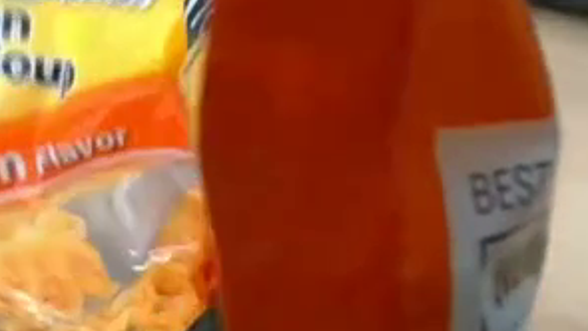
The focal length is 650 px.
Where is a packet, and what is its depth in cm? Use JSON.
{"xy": [377, 150], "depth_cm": 5.2}
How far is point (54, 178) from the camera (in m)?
0.149
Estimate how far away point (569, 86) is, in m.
0.222
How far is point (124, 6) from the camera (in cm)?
14.8
